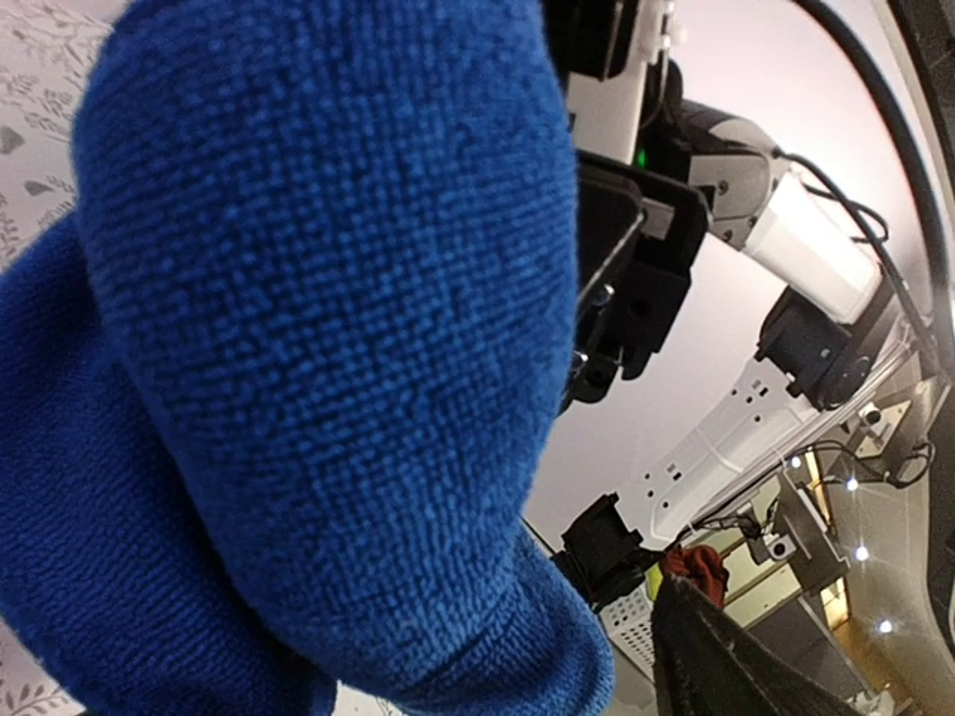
As shown by the wrist cam, the gripper reaches the fabric at pixel (x=287, y=342) in aim by moving up.
